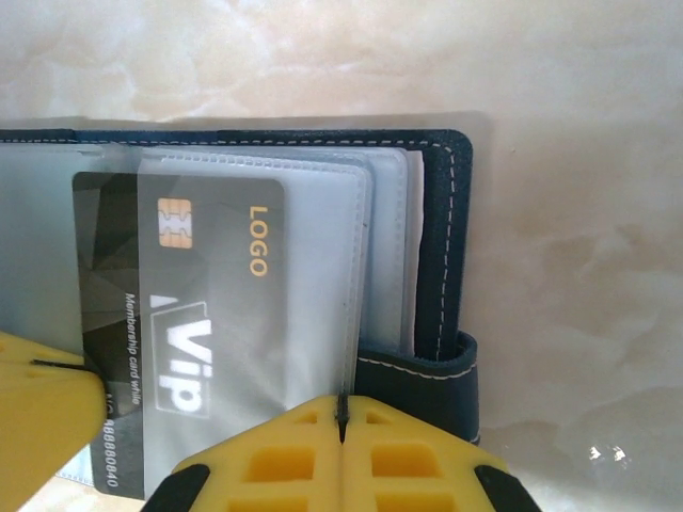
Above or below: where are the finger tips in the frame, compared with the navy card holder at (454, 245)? Below
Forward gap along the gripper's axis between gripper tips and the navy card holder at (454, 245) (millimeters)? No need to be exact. Roughly 8 mm
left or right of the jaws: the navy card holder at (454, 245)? Right
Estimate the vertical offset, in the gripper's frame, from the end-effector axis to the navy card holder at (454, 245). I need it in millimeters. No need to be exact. Up 39 mm
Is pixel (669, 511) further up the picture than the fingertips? No
